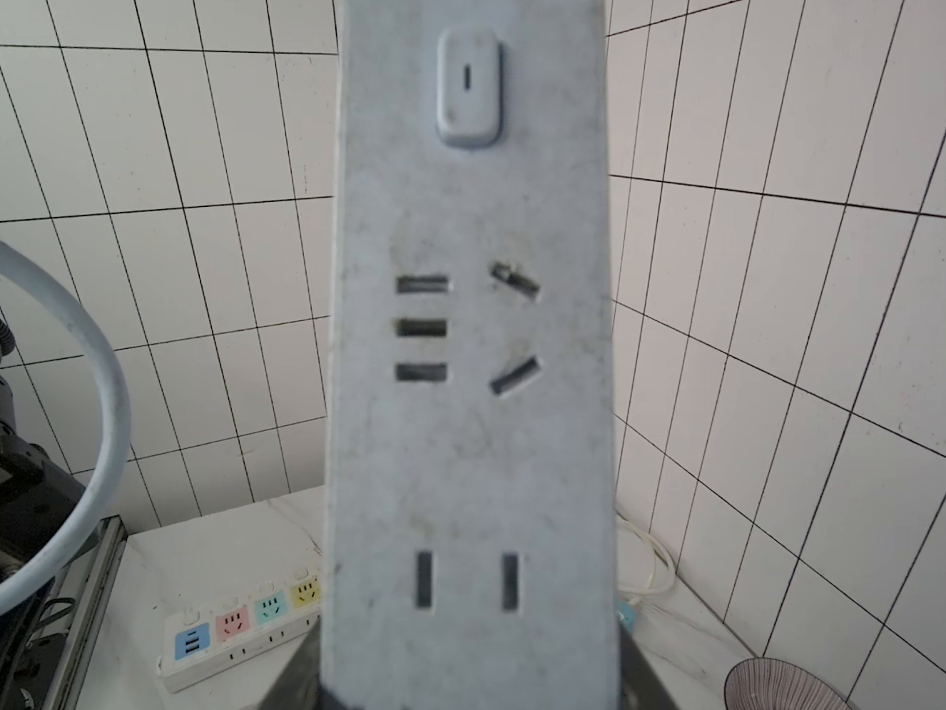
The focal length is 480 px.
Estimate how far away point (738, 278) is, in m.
0.508
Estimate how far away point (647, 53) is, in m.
0.577
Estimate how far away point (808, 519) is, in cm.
46.3
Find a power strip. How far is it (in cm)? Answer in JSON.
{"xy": [230, 630], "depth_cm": 54.6}
